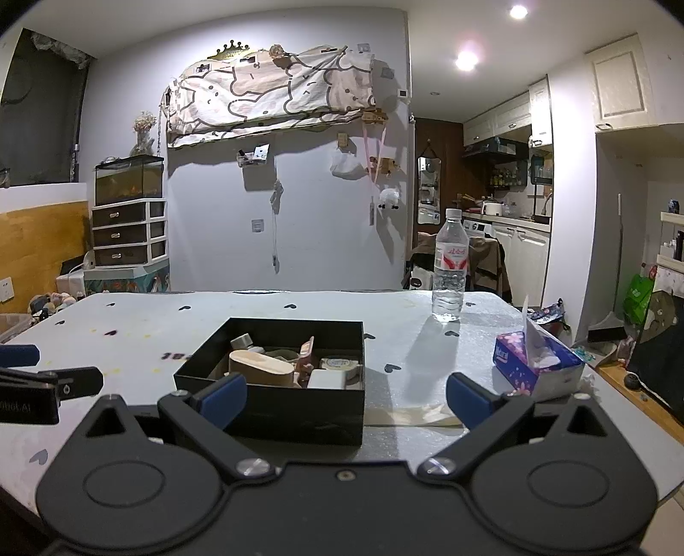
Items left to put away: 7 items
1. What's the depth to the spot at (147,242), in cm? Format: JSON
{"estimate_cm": 113.1}
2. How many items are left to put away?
There are 7 items left to put away.
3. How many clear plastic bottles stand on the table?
One bottle
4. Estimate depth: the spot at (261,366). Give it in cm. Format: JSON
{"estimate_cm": 35.4}
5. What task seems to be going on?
Sorting items on a table
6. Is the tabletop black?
No, the tabletop is white.
